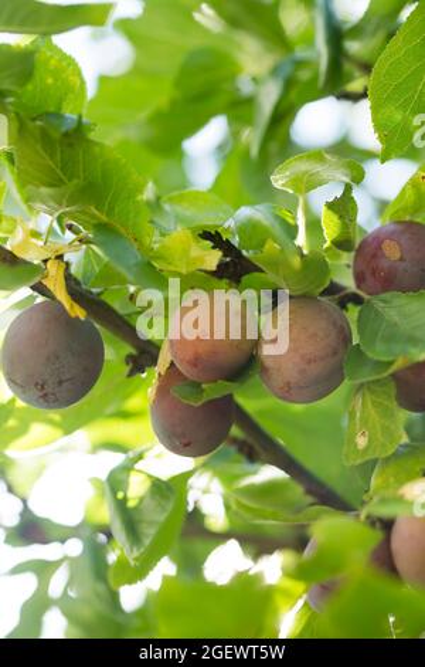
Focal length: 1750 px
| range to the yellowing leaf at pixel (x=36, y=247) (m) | 0.72 |
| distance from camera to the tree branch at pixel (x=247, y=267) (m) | 0.74 |
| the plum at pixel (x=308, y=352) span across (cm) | 4 |
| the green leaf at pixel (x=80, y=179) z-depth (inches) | 28 |
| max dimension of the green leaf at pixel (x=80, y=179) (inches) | 3 |
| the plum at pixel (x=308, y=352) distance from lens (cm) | 72 |
